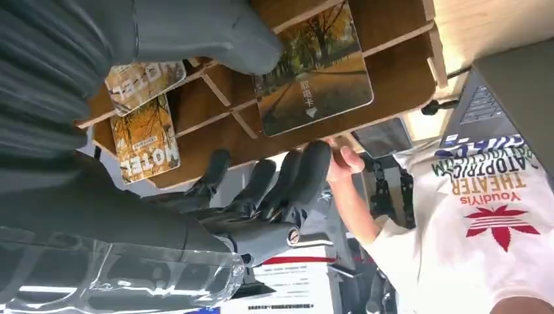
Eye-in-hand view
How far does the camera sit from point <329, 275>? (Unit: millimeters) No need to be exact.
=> It's about 5650 millimetres away.
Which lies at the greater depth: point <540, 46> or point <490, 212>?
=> Point <490, 212>, by depth.
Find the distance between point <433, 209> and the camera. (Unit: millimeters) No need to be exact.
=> It's roughly 723 millimetres from the lens.
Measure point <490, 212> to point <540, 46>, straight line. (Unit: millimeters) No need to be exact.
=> Somewhere around 515 millimetres.
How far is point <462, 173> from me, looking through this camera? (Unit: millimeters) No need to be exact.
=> About 719 millimetres from the camera.
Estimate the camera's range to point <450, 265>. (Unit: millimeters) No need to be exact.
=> It's roughly 668 millimetres from the lens.
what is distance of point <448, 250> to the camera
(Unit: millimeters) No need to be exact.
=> I'd say 679 millimetres.
